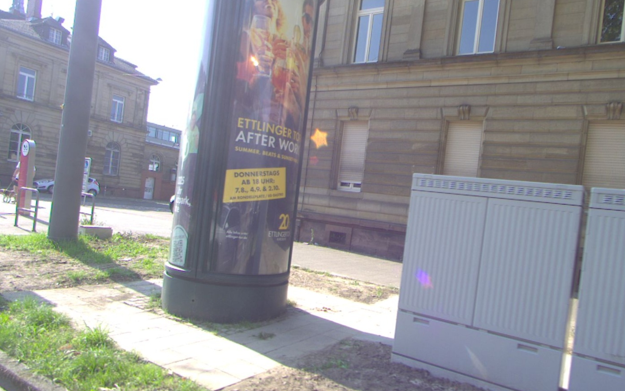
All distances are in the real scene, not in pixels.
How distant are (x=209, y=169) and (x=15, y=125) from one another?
35177mm

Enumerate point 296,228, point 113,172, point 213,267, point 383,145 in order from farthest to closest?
point 113,172 > point 383,145 > point 296,228 > point 213,267

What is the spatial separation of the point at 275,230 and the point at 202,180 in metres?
0.98

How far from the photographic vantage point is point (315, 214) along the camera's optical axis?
13991 mm

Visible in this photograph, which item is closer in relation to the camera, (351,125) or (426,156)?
(426,156)

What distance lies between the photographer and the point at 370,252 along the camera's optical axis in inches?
500

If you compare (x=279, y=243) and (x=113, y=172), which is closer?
(x=279, y=243)

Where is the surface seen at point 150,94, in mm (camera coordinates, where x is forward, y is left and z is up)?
(41631, 14375, 8620)

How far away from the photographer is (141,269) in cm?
721

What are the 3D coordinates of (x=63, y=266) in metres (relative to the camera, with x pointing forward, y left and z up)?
(6.88, 3.66, -1.02)

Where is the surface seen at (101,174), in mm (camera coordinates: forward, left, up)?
(38612, 17352, 1620)

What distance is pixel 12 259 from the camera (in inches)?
281

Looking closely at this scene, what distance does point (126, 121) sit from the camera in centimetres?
4009

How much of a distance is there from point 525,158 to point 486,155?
0.96m

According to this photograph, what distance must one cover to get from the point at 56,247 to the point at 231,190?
190 inches

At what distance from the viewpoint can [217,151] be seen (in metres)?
5.03

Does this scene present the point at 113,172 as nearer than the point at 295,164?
No

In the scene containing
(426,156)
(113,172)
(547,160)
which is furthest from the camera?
(113,172)

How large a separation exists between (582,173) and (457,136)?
329cm

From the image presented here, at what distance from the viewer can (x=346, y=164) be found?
45.8 ft

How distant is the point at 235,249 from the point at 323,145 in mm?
9428

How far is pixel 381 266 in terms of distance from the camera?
10314 millimetres

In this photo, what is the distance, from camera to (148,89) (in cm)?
4140
